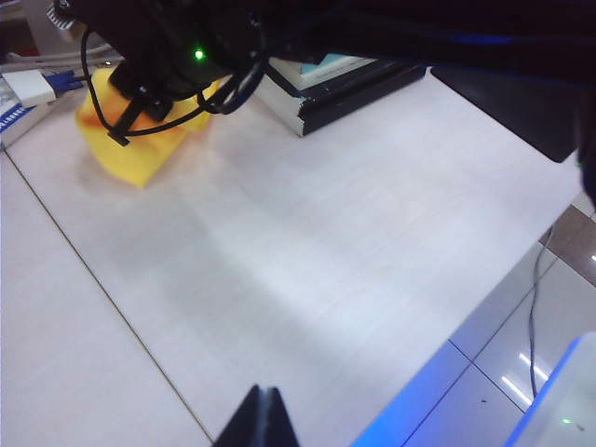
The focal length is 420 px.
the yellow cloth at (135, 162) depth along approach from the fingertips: 39.6 centimeters
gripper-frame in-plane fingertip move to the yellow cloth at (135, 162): Left by 19.1 centimeters, then down by 9.5 centimeters
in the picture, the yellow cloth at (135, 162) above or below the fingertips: Above
